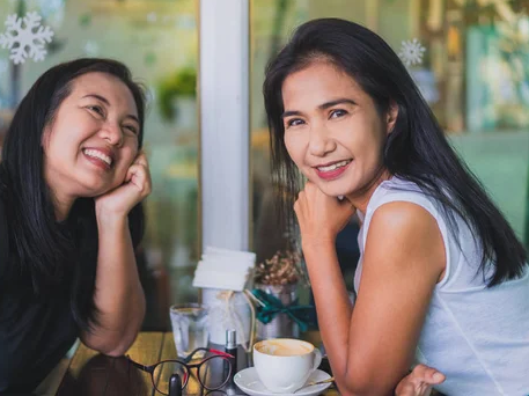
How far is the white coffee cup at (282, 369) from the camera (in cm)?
136.7
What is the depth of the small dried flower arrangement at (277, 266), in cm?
177.8
